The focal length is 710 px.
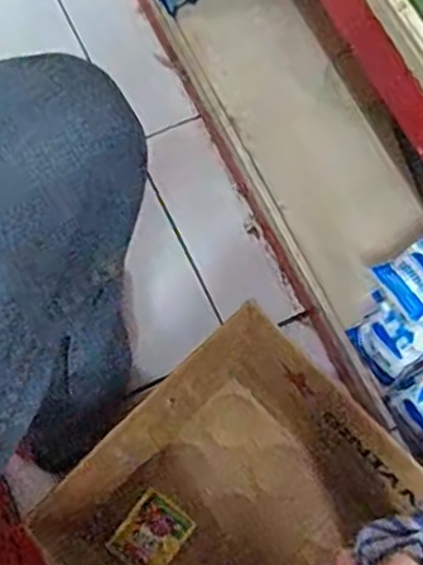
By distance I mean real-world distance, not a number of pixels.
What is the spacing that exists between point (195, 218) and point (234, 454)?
0.338 metres

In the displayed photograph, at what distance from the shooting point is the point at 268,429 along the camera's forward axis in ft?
2.714

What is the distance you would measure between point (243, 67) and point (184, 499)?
53.8 centimetres

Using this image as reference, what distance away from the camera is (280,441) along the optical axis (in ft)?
2.665

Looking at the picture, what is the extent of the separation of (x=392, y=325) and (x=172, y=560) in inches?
13.67

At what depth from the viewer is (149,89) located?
96.0 centimetres

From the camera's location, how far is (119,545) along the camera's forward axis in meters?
0.765

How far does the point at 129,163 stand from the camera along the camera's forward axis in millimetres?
406

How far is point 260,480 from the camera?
0.791 meters

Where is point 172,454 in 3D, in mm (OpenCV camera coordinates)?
(-44, 194, 792)

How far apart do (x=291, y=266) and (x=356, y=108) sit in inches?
8.89

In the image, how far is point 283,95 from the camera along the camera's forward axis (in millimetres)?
902

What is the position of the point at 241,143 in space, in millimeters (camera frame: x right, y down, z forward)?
(38, -171, 878)

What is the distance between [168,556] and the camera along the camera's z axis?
2.508ft

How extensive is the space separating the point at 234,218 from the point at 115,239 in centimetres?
57.9

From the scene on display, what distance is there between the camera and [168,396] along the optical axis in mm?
573

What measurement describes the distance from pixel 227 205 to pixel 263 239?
0.373 ft

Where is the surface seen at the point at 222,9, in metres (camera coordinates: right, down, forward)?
(0.015, -0.356, 0.932)
